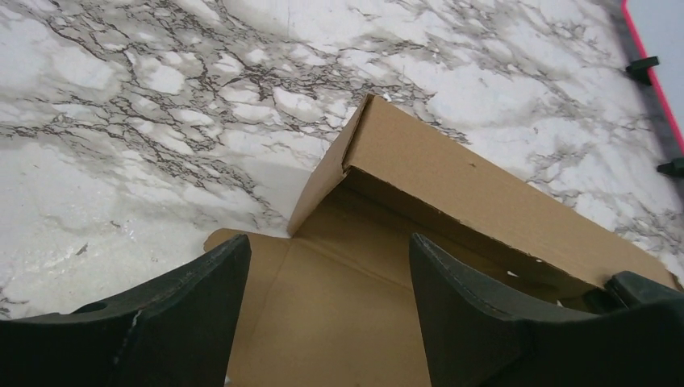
**What's the z-distance of point (261,372) from the camera in millimeters? A rough figure will do. Leave out the unit.**
196

**the camera and point (309,261) more than 100 millimeters apart? Yes or no?**
Yes.

**Tell me the distance between point (377,20) and point (60,168). Give it in millimeters. A rough figure will do. Leave out the unit.**
278

**What's the depth to point (656,182) in millimeters? A rough figure will do. Leave out the unit.**
445

**What's the range from the camera to point (60,168) in millimeters? A rough figure will do. Leave out the unit.**
190

**With point (157,54) as zero, what's the depth of point (588,202) in millimeters? A rough figure will do. Leave out the unit.**
141

**camera to point (377,20) distance pls
Give it in millimeters. A rough figure will do. Leave out the unit.**
328

